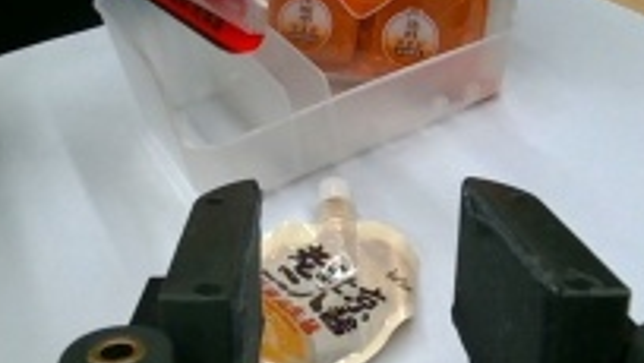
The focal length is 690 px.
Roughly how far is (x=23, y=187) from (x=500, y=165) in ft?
0.95

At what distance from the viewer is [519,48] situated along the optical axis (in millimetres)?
498

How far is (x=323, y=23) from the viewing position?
1.439ft

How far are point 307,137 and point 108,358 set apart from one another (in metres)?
0.32

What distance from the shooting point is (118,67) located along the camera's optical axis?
0.53 meters

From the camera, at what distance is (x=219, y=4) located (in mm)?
277

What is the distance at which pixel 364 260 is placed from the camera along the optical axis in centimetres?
33.8

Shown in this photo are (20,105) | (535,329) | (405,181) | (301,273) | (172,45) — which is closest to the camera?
(535,329)

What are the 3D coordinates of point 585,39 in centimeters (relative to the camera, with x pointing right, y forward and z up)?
(18.9, 49.9, 10.2)

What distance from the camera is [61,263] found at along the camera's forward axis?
1.203ft

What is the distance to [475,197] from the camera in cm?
9.7

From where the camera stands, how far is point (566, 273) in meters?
0.08

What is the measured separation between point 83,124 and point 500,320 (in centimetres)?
42.9

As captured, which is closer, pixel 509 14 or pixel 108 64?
pixel 509 14

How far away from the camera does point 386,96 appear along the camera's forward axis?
0.39 m

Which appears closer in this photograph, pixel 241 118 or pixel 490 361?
pixel 490 361

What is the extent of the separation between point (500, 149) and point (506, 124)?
0.084 feet

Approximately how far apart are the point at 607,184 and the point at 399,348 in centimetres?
15.9

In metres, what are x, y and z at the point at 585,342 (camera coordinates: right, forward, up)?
(0.028, 0.073, -0.017)

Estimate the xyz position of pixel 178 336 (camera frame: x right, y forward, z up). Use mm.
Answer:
(-15, 72, -16)

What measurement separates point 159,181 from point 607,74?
0.987ft

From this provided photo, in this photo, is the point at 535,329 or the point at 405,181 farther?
the point at 405,181

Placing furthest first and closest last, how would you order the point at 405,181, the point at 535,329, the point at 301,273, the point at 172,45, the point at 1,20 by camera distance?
the point at 1,20 → the point at 172,45 → the point at 405,181 → the point at 301,273 → the point at 535,329
